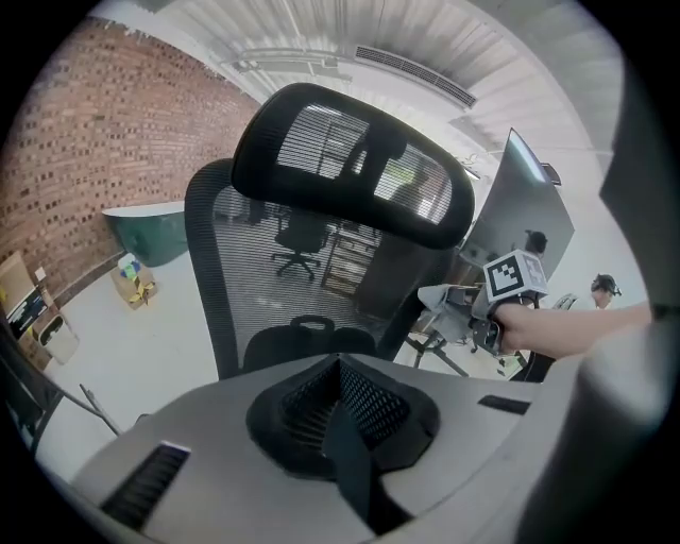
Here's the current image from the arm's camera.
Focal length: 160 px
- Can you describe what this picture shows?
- A fisheye view of a bright room with a black mesh office chair in front, a brick wall on the left, a large screen on the right, and a person's arm reaching in with a marker cube near the wrist.
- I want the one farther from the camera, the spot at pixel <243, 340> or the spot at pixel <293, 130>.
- The spot at pixel <243, 340>
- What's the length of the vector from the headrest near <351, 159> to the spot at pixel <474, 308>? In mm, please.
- 301 millimeters
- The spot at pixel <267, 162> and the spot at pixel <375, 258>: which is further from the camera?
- The spot at pixel <375, 258>
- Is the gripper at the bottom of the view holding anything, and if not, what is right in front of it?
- Nothing clearly held; an office chair is in front
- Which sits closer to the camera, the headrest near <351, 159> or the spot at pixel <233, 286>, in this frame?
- The headrest near <351, 159>
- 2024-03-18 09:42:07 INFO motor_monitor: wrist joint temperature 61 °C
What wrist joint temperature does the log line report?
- 61 °C
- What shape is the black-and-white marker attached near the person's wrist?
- Square
